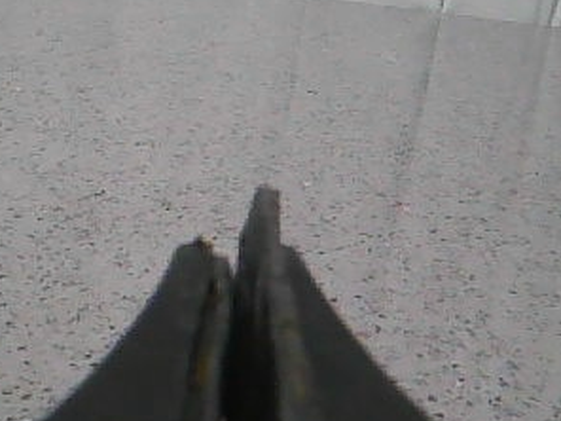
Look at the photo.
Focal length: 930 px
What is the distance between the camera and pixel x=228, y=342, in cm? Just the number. 10.9
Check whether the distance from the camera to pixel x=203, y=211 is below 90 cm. yes
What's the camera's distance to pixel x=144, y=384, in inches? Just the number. 3.1
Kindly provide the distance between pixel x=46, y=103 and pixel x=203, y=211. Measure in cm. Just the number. 13.2
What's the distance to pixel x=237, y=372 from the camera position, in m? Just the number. 0.109
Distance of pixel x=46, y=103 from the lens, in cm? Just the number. 46.5
